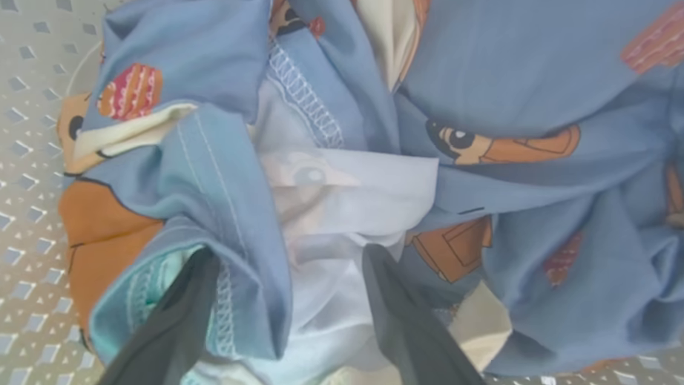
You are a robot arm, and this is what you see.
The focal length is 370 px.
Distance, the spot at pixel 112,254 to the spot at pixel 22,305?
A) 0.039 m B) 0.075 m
A)
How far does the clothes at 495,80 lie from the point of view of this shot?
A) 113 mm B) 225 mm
A)
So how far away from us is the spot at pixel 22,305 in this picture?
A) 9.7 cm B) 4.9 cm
A)
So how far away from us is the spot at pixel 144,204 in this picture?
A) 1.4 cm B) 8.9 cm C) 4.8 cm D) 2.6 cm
B)
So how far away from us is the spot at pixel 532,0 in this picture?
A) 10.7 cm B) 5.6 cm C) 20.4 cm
A)
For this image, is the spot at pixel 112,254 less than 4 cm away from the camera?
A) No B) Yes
A)
